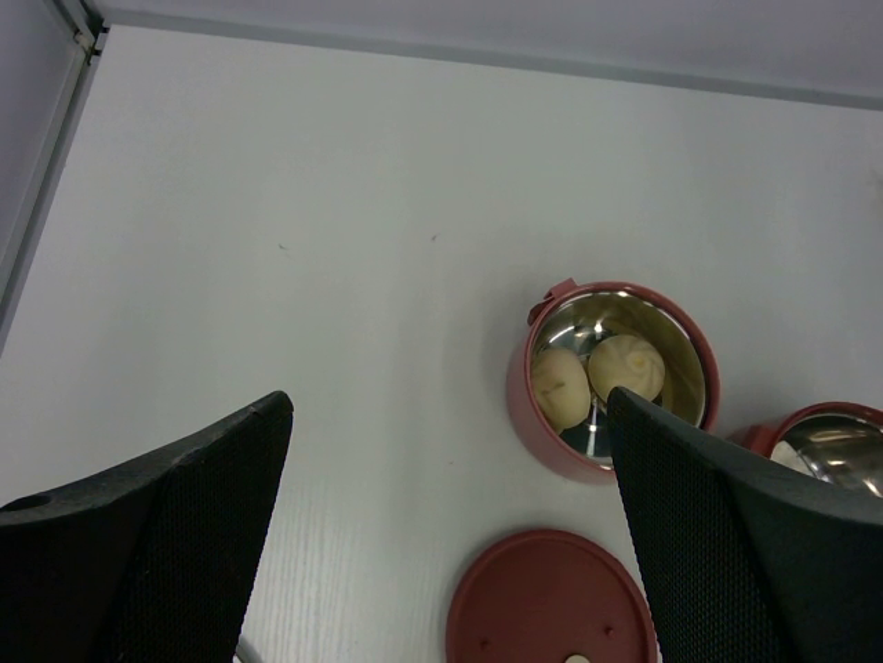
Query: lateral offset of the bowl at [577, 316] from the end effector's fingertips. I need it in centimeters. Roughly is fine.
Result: right: 10
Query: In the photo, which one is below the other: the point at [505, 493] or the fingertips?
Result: the point at [505, 493]
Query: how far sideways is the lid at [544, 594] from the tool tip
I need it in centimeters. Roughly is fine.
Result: right: 7
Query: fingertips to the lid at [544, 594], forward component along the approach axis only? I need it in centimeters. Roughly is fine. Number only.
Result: 2
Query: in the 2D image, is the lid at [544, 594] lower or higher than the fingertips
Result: lower
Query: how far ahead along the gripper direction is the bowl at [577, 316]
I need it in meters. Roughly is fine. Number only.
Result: 0.19
